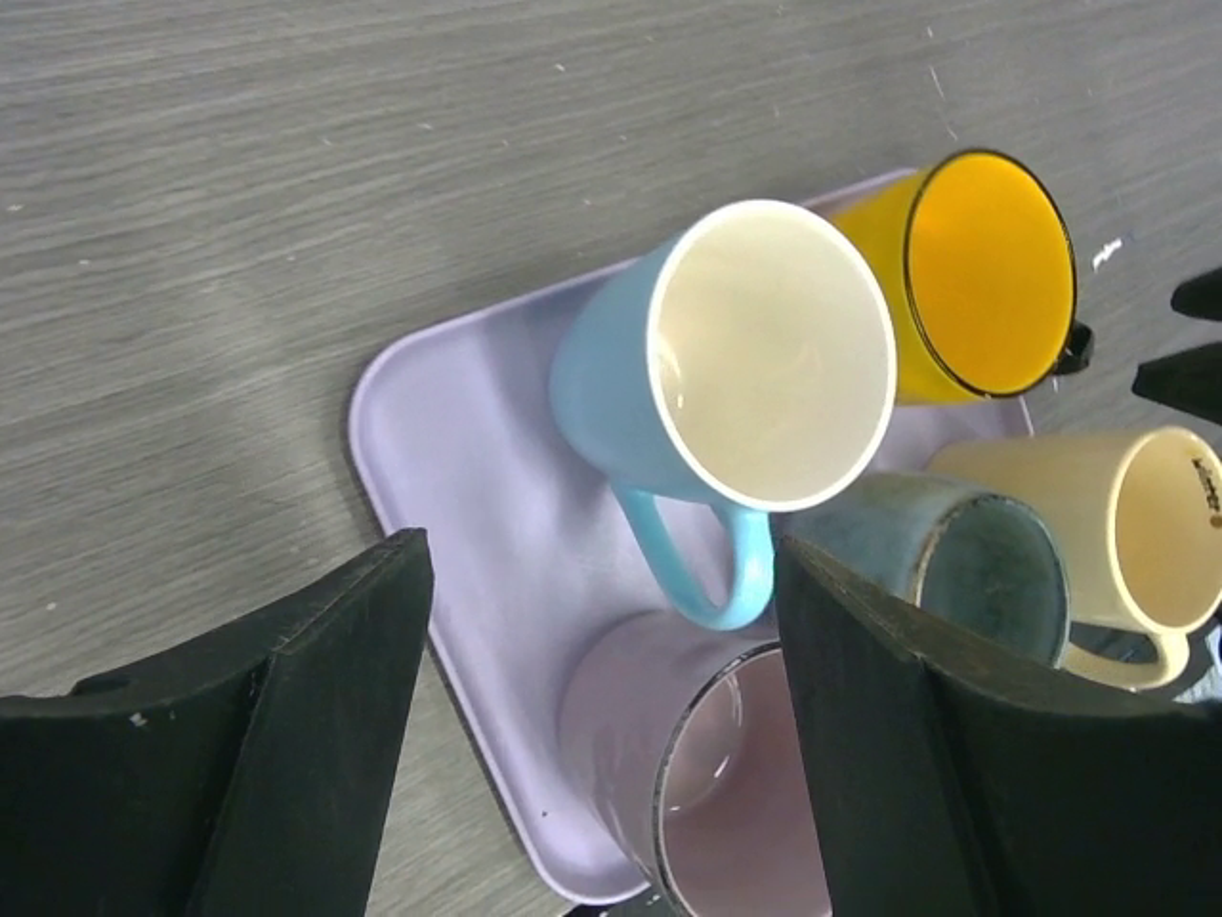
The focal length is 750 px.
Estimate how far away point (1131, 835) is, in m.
0.05
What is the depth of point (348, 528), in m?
0.25
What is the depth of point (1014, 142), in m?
0.40
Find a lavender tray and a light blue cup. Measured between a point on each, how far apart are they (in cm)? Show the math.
Lavender tray: at (461, 453), depth ≈ 26.5 cm
Light blue cup: at (722, 373), depth ≈ 27.0 cm
Offset in the image plane ≈ 9.8 cm
Depth offset = 27.0 − 26.5 = 0.5 cm
Distance = √(offset in the image plane² + depth offset²) = √(9.8² + 0.5²) = 9.8 cm
